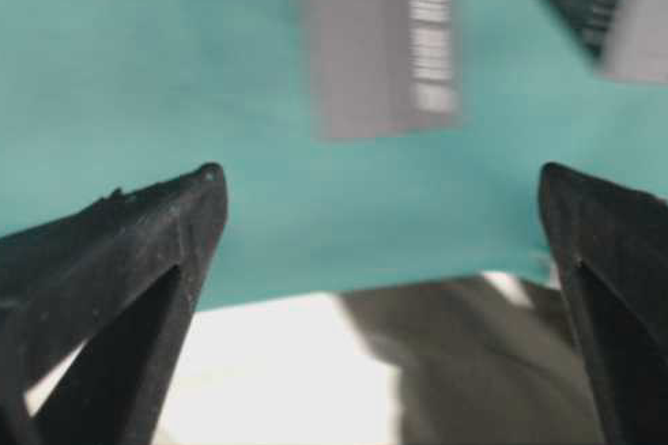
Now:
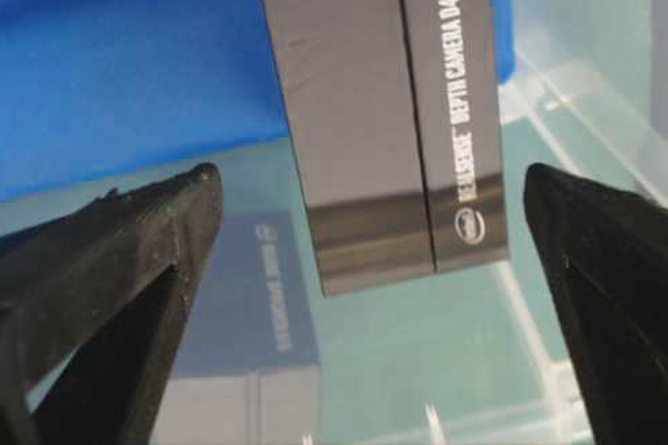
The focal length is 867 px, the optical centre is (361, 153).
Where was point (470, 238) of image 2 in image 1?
out of view
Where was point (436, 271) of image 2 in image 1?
out of view
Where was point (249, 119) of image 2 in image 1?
out of view
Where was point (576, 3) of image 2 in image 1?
out of view
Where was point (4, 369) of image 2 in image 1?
on the gripper
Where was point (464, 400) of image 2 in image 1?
out of view
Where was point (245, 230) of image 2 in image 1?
out of view
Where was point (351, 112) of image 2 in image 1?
out of view
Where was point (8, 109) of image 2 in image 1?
out of view
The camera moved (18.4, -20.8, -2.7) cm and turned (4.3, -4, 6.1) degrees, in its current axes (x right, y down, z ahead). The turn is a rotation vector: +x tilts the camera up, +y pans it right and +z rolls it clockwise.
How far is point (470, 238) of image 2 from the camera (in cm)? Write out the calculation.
In image 1: out of view, so can't triangulate
Depth: about 23.0 cm
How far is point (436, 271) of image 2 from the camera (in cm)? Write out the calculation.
In image 1: out of view, so can't triangulate
Depth: about 23.4 cm
